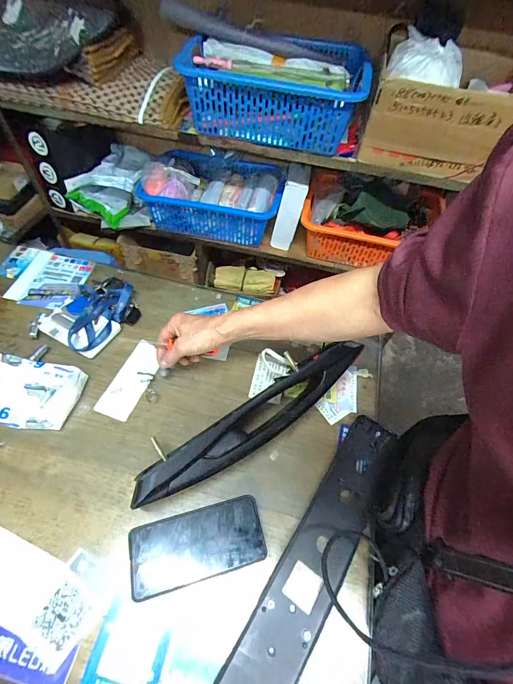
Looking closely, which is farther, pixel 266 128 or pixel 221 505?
pixel 266 128

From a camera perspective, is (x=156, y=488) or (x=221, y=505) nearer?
(x=156, y=488)

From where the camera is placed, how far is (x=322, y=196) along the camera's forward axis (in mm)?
1188

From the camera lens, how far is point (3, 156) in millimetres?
1197

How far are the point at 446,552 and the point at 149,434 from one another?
15.84 inches

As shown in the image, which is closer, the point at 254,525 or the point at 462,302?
the point at 462,302

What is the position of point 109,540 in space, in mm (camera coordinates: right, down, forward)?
(-189, 255, 421)

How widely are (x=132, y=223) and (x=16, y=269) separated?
674mm

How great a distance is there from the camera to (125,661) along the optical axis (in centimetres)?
35.9

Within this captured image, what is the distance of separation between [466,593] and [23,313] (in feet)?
2.54

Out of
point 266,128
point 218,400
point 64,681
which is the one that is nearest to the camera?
point 64,681

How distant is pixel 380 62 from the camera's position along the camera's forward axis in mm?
896

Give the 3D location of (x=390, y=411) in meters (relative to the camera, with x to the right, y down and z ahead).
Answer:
(0.628, 0.328, 1.538)

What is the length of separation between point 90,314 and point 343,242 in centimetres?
88.2

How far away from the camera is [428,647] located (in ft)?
1.17

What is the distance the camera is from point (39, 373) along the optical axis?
515mm

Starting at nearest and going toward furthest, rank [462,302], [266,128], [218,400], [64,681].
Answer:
1. [462,302]
2. [64,681]
3. [218,400]
4. [266,128]

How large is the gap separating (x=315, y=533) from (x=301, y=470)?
0.08 meters

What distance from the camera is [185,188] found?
3.912 ft

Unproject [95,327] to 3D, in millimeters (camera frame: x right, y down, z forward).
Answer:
(-284, -26, 579)

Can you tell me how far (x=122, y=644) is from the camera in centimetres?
36.6

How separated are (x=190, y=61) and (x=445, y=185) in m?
0.78

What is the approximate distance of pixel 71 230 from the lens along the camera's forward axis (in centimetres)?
154.3
